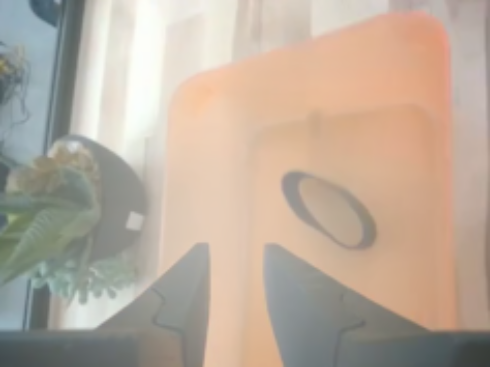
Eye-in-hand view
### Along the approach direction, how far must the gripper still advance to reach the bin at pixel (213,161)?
110 millimeters

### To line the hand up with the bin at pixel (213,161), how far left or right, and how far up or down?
6 millimeters to the left; 3 millimeters up

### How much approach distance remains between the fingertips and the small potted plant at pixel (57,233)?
91 millimeters

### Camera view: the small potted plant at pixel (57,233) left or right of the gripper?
Left

